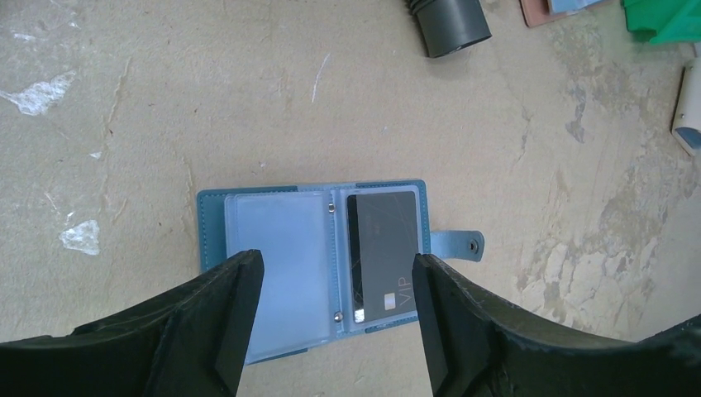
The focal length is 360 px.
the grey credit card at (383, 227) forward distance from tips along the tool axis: 2.7 in
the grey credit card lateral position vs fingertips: right: 1.0 in
